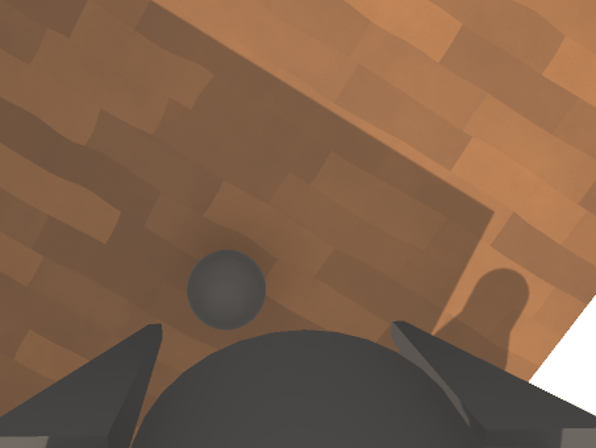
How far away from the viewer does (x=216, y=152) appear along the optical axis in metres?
0.27

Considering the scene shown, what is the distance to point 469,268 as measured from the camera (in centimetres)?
29.5

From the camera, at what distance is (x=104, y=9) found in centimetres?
24.9

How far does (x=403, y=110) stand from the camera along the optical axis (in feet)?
0.89

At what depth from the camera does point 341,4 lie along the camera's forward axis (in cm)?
25.7

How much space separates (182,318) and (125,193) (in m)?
0.08

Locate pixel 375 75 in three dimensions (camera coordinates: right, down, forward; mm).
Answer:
(41, -80, 267)

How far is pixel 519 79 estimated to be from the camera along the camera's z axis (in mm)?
273

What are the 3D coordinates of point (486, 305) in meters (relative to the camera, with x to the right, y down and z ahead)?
(0.109, 0.047, 0.301)

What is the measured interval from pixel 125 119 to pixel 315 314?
15.6 centimetres

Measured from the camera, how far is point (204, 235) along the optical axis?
280 millimetres

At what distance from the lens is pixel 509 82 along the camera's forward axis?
0.894 ft
